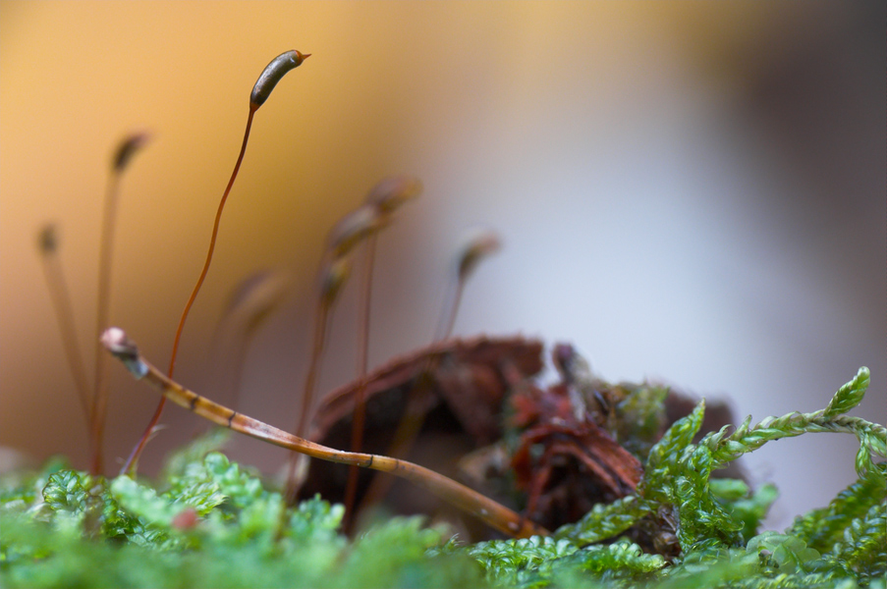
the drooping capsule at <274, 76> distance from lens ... 2.4 cm.
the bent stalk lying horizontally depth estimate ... 2.4 cm.
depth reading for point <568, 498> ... 3.1 cm.
